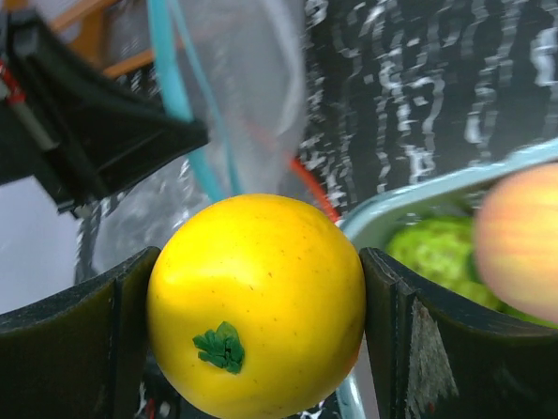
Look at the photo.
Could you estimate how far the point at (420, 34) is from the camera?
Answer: 39.4cm
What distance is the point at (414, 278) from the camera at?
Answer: 10.4cm
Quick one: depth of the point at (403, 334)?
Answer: 9.5cm
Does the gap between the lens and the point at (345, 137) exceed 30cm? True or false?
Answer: true
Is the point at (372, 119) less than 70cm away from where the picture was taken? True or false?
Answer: true
